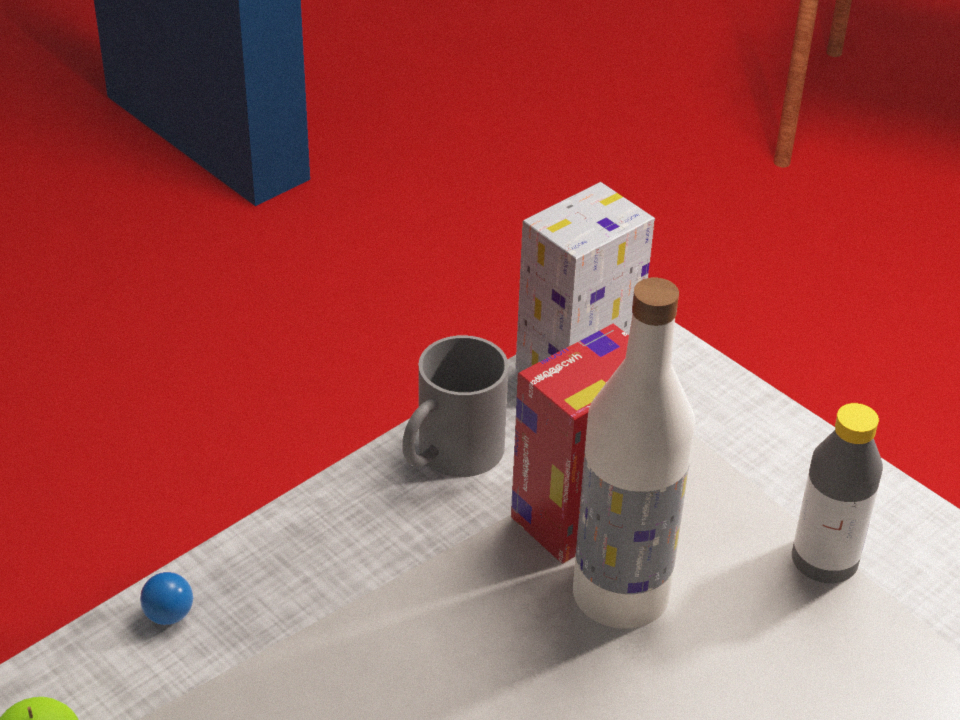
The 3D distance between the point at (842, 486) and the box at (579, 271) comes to 0.28 metres.
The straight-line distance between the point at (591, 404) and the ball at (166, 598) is 0.35 metres.
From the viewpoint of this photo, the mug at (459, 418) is 1.38 metres away.
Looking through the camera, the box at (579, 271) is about 1.39 metres away.
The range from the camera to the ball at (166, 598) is 1.27 metres.
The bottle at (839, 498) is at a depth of 1.28 metres.
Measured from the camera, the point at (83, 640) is 1.28 metres away.
